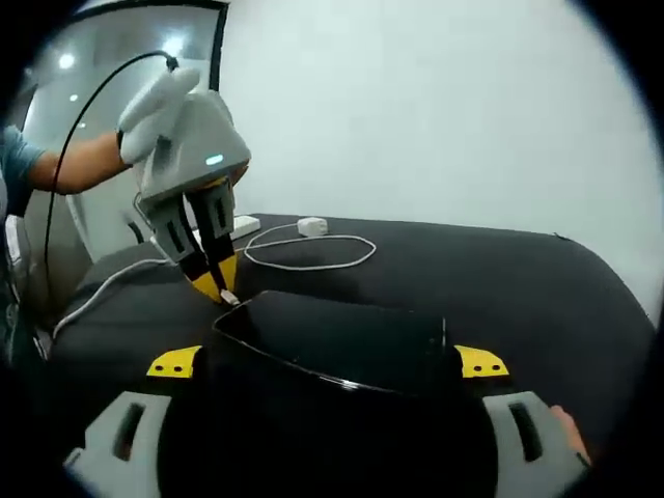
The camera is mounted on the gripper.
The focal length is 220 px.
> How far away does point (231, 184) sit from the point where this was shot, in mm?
I'd estimate 179 millimetres.
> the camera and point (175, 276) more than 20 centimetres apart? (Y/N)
Y.
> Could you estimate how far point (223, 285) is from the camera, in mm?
Roughly 188 millimetres.
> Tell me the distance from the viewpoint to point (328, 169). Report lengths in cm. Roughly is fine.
It's roughly 60 centimetres from the lens.
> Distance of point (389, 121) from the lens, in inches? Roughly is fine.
18 inches, roughly.
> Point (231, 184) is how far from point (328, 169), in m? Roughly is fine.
They're about 0.46 metres apart.
